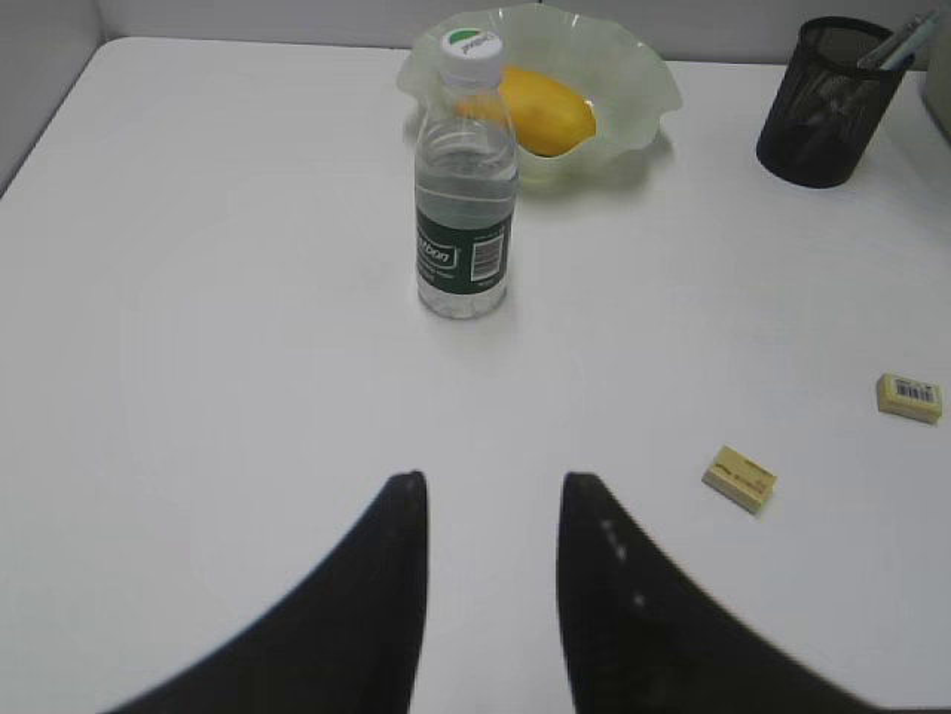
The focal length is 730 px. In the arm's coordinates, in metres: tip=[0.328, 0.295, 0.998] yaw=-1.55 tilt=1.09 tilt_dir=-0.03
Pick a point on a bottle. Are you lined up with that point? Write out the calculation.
Bottle: at (467, 149)
Spot straight below the gripper: below the picture
Offset right in the picture ~ 0.002 m
Offset up in the picture ~ 0.271 m
Picture right, in the arm's axes = (cos(yaw), sin(yaw)) = (cos(-1.55), sin(-1.55)) = (0.021, -1.000)
Picture up, in the arm's axes = (-sin(yaw), cos(yaw)) = (1.000, 0.021)
Move = offset right * picture right + offset up * picture up = 0.002 * (0.021, -1.000) + 0.271 * (1.000, 0.021) = (0.271, 0.004) m
Target = tip + move = (0.328, 0.295) + (0.271, 0.004) = (0.599, 0.299) m
Distance to move = sqrt(0.271**2 + 0.004**2) = 0.271 m
Lined up (within 0.02 m)? 0.271 >= 0.02, so no
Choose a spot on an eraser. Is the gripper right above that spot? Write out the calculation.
Eraser: at (740, 479)
Spot straight below the gripper: below the picture
Offset right in the picture ~ 0.157 m
Offset up in the picture ~ 0.146 m
Picture right, in the arm's axes = (cos(yaw), sin(yaw)) = (cos(-1.55), sin(-1.55)) = (0.021, -1.000)
Picture up, in the arm's axes = (-sin(yaw), cos(yaw)) = (1.000, 0.021)
Move = offset right * picture right + offset up * picture up = 0.157 * (0.021, -1.000) + 0.146 * (1.000, 0.021) = (0.149, -0.154) m
Target = tip + move = (0.328, 0.295) + (0.149, -0.154) = (0.477, 0.141) m
Distance to move = sqrt(0.149**2 + (-0.154)**2) = 0.214 m
Lined up (within 0.02 m)? 0.214 >= 0.02, so no
